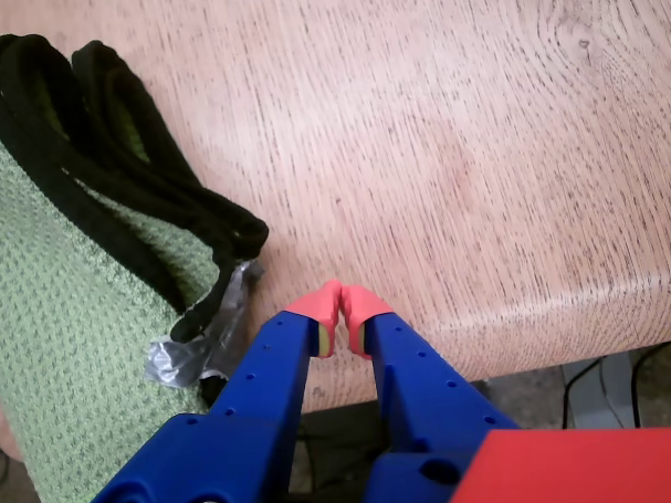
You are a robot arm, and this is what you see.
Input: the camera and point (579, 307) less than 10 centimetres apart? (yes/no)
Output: no
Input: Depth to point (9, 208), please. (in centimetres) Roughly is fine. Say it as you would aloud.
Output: twenty-four centimetres
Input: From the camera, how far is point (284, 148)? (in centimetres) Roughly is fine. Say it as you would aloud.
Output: twenty-four centimetres
